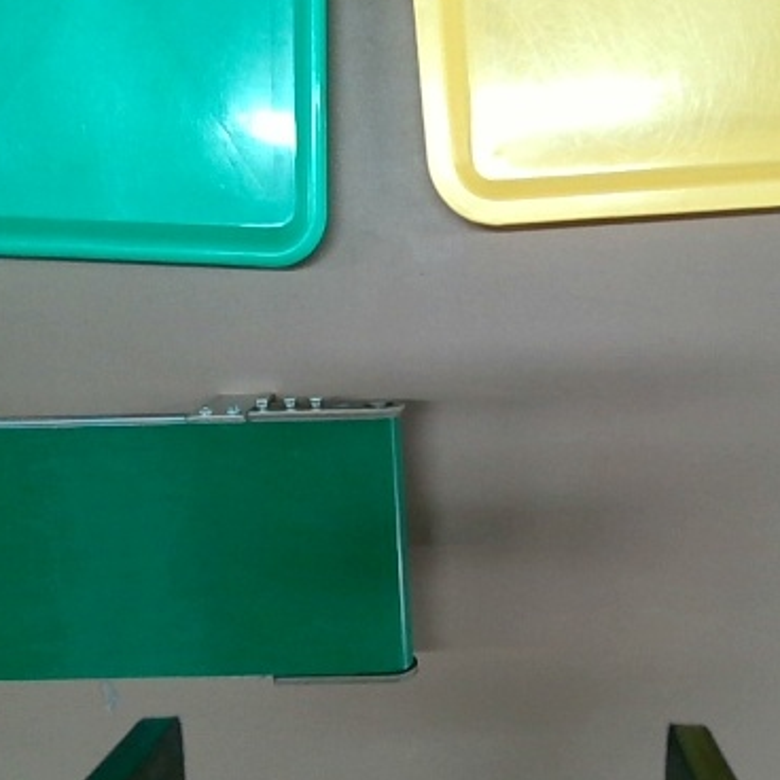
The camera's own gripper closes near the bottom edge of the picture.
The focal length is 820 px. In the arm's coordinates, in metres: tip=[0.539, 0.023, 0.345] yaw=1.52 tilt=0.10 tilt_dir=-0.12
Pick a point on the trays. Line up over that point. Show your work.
Trays: at (670, 176)
Going straight down, the gripper lands at: (466, 420)
Offset right in the image ≈ 0.118 m
Offset up in the image ≈ 0.141 m
Image right, in the arm's axes = (cos(yaw), sin(yaw)) = (cos(1.52), sin(1.52)) = (0.051, 0.999)
Image up, in the arm's axes = (-sin(yaw), cos(yaw)) = (-0.999, 0.051)
Move = offset right × image right + offset up × image up = 0.118 × (0.051, 0.999) + 0.141 × (-0.999, 0.051) = (-0.135, 0.125) m
New position = tip + move = (0.539, 0.023) + (-0.135, 0.125) = (0.404, 0.148) m
Length of the move = √((-0.135)² + 0.125²) = 0.184 m
Already lined up (within 0.02 m)? 0.184 ≥ 0.02, so no
